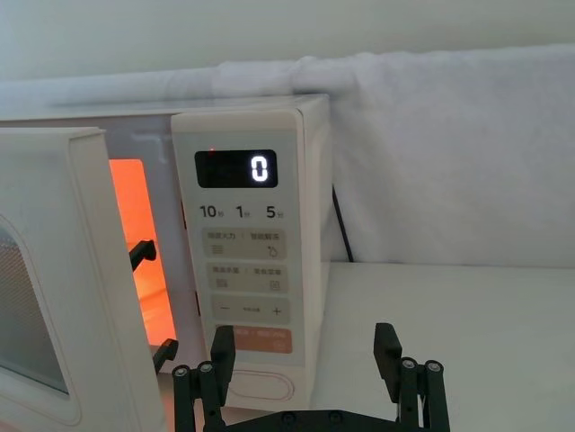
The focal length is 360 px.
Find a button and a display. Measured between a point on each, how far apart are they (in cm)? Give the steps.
Button: pixel (256, 386), depth ≈ 28.1 cm
Display: pixel (235, 167), depth ≈ 22.0 cm
Gap in the image plane ≈ 16.5 cm
Depth gap = 28.1 - 22.0 = 6.1 cm
Total distance = √(gap in the image plane² + depth gap²) = √(16.5² + 6.1²) = 17.6 cm
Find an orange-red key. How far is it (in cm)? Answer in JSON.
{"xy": [261, 340], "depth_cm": 26.4}
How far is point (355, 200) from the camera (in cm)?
51.8
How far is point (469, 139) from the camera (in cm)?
45.4
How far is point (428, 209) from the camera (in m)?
0.499
